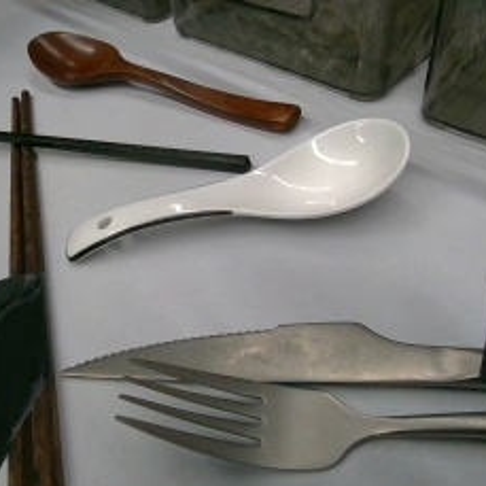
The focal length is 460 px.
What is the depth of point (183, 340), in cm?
15.0
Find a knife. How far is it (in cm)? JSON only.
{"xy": [332, 353], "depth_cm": 13.8}
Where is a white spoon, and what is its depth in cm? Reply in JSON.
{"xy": [342, 166], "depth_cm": 17.3}
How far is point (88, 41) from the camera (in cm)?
26.6
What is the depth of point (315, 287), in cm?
15.5
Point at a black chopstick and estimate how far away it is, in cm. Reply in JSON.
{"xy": [232, 164], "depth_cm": 19.8}
